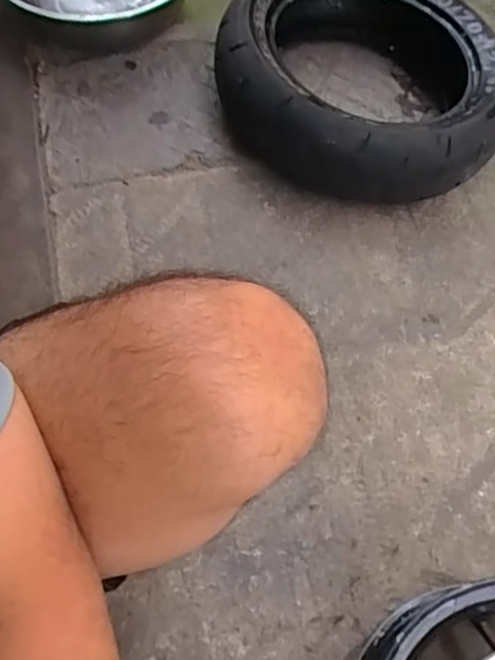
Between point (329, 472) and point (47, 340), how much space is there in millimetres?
494

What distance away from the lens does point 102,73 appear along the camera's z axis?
1.014 m

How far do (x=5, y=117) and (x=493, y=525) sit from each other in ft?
3.158

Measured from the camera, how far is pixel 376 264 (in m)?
0.886

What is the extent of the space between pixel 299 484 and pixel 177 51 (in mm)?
749

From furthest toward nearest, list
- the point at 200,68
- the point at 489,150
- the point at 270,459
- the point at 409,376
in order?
the point at 200,68 → the point at 489,150 → the point at 409,376 → the point at 270,459

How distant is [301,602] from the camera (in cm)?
65.3

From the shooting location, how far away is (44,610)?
253 mm

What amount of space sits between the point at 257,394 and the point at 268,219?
670mm

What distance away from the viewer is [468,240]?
0.931 metres

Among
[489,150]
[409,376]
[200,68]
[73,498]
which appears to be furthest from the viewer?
[200,68]

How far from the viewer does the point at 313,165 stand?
912 mm

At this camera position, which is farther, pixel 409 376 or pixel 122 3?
pixel 122 3

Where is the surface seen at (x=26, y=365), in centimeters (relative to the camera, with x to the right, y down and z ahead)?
(-11.0, 1.8, 29.6)

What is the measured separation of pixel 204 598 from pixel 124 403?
469mm

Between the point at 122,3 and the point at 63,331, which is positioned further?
the point at 122,3

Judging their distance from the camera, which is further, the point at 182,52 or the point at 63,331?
the point at 182,52

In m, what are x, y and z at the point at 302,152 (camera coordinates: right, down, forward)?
(0.082, -0.265, 0.902)

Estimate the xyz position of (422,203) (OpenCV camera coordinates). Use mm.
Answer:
(271, -195, 930)

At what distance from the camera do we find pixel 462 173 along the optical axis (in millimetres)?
884

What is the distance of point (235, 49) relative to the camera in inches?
34.62

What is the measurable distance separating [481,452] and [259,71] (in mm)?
595

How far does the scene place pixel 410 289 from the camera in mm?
868
